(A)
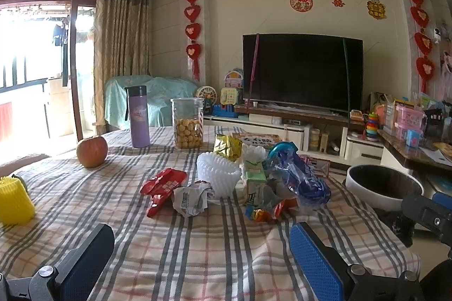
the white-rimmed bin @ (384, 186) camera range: 41 centimeters
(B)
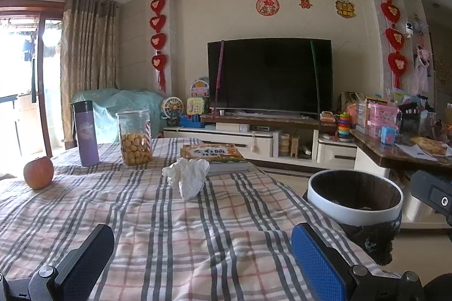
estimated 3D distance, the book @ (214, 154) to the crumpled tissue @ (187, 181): 20 centimeters
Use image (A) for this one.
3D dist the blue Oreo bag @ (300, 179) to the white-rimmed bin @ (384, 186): 35 centimeters
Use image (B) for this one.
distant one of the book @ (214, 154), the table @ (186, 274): the book
